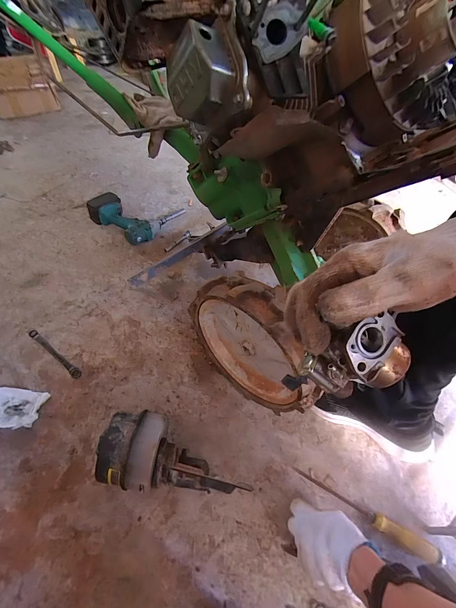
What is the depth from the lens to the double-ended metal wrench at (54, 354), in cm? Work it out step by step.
Edges: (30, 330), (80, 377)
True size parallel to the image plane ≈ 17.0 cm
Size in the image = sqrt((80 - 30)^2 + (377 - 330)^2) = 69 px
Focal length ≈ 280 px
Depth = focal length * true size / size in the image = 280 * 17.0 / 69 = 69.0 cm
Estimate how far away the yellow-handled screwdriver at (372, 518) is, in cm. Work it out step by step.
Edges: (292, 467), (444, 563)
True size parallel to the image plane ≈ 33.7 cm
Size in the image = sqrt((444 - 292)^2 + (563 - 467)^2) = 180 px
Depth = focal length * true size / size in the image = 280 * 33.7 / 180 = 52.4 cm
